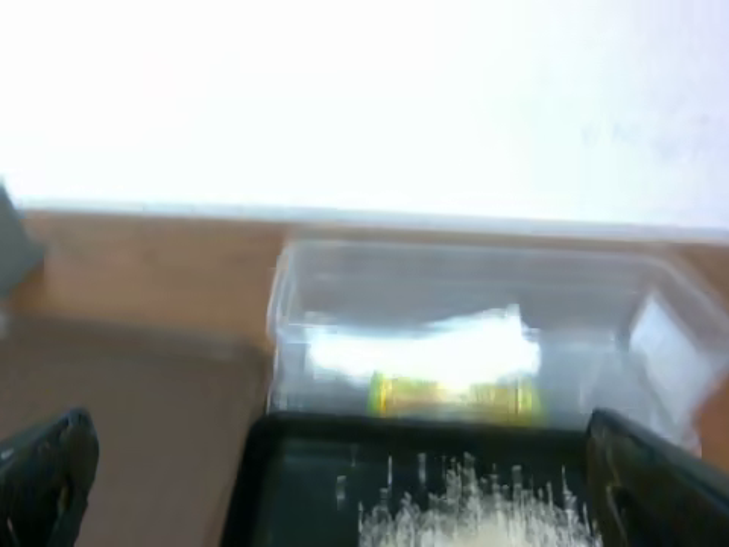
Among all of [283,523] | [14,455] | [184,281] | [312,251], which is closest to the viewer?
[14,455]

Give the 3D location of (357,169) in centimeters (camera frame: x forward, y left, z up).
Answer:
(61.9, 0.9, 13.1)

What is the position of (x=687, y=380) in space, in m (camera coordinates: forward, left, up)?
(0.364, -0.230, -0.076)

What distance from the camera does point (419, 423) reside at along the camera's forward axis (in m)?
0.35

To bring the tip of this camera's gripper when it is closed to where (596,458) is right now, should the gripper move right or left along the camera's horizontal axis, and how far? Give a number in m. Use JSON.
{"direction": "right", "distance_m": 0.050}

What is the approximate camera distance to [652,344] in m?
0.42

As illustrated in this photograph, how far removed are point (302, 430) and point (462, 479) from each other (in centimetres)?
11.7

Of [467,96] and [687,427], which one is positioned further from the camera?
[467,96]

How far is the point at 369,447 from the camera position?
1.165 feet

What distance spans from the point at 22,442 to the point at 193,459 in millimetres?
299

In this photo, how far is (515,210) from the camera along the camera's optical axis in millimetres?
652

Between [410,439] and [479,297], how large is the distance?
15.4 cm

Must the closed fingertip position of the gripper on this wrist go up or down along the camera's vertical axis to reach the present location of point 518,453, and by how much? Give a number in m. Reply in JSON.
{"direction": "down", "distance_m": 0.095}

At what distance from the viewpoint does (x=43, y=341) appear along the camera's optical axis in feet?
1.41

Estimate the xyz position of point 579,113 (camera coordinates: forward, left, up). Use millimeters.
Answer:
(585, -249, 186)

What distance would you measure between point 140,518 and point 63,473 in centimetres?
27.1

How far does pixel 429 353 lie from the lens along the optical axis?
43.1 cm

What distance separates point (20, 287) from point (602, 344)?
588mm

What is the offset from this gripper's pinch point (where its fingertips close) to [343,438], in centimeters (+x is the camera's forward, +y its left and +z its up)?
(25.7, 0.9, -8.3)

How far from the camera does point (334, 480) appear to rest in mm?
340

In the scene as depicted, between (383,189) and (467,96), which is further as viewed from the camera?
(383,189)

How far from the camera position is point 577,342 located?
1.542 ft

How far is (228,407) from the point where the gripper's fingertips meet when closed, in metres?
0.32

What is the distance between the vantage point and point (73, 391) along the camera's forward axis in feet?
1.27

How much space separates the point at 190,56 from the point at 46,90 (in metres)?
0.19

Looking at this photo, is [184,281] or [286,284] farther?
[184,281]

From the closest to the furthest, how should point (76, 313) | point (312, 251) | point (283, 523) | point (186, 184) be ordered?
point (283, 523)
point (312, 251)
point (76, 313)
point (186, 184)
